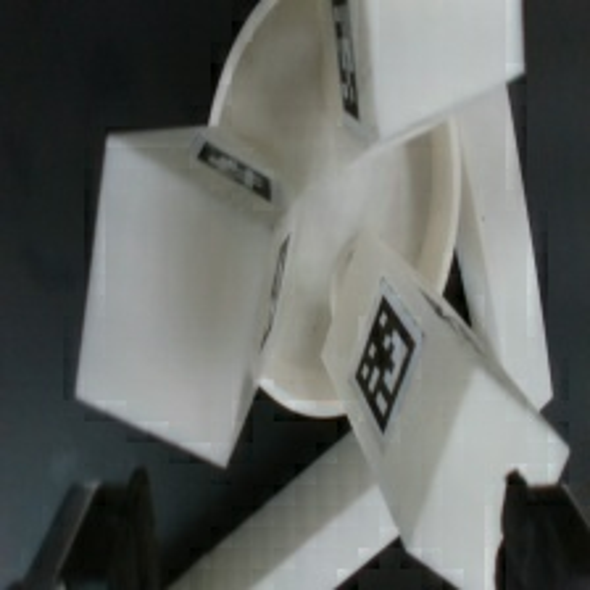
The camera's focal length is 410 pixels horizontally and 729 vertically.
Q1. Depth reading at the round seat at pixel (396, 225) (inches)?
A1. 7.3in

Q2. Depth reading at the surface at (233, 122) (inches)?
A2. 6.5in

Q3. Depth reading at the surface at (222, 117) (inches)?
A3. 6.1in

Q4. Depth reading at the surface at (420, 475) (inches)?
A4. 4.6in

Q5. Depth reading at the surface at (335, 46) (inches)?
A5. 5.1in

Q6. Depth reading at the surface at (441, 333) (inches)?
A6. 4.7in

